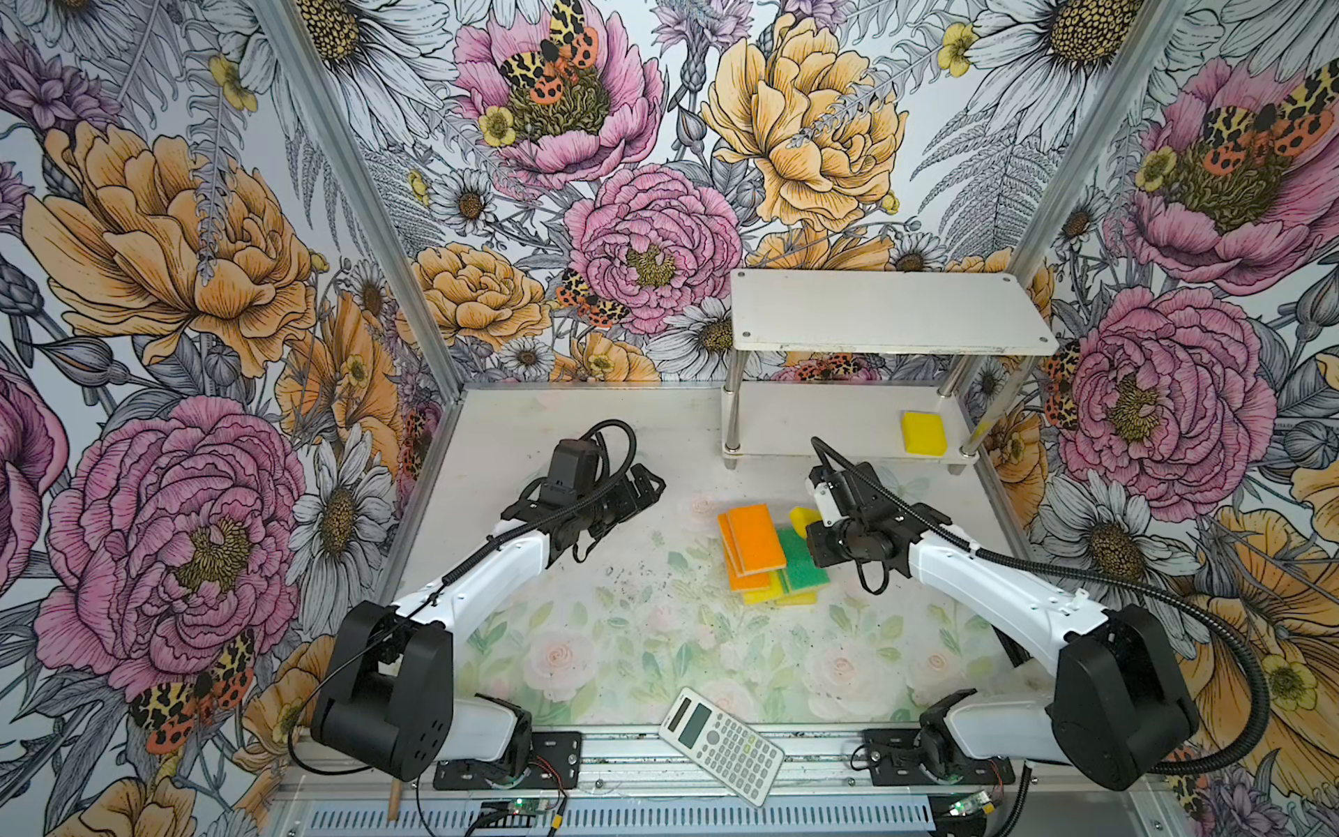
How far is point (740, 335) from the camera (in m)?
0.833
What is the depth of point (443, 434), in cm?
122.3
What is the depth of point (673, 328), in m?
1.166
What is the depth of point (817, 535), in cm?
79.1
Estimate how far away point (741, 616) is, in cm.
89.5
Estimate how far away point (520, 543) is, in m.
0.580
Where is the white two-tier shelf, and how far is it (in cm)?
(770, 419), 108.2 cm
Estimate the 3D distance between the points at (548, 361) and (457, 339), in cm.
20.2
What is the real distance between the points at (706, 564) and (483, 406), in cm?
64.4
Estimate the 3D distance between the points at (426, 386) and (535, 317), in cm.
29.3
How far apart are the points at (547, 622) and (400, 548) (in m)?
0.368
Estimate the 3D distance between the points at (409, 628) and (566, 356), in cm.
84.9
